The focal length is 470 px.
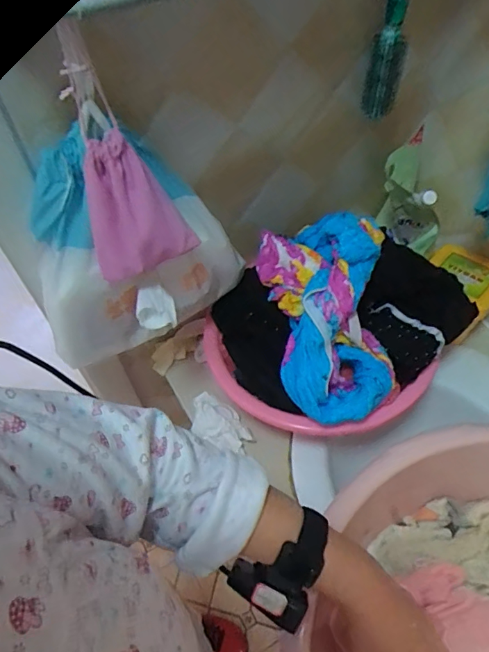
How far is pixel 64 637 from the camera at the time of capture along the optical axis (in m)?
0.225

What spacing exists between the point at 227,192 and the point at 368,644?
24.80 inches

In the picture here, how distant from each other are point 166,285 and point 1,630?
39.8 centimetres

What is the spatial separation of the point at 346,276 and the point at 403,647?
0.363 metres

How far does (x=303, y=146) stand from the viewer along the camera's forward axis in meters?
0.681

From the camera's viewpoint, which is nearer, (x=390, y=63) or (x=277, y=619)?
(x=277, y=619)

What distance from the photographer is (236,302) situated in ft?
2.212

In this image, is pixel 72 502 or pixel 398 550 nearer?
pixel 72 502

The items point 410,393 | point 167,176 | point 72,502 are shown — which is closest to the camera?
point 72,502

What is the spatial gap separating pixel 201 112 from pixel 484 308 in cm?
49.5

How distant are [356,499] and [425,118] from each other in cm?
56.9

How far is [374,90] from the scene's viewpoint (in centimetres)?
58.4

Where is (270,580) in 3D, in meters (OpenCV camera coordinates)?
(0.022, 0.214, 0.393)

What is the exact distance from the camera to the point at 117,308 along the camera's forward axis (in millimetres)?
556

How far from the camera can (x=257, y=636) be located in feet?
3.878

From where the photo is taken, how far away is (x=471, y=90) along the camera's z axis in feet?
2.215

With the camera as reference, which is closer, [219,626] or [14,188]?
[14,188]

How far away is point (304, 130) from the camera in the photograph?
65.8cm

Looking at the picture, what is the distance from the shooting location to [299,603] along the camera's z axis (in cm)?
39.0

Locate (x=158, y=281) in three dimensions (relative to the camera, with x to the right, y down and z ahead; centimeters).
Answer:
(-10.2, -5.3, 54.9)

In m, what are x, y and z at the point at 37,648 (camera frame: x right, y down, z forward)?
(-0.094, 0.147, 0.213)

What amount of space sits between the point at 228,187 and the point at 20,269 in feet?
1.126

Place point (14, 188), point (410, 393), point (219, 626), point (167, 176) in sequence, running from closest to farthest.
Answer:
point (14, 188) < point (167, 176) < point (410, 393) < point (219, 626)
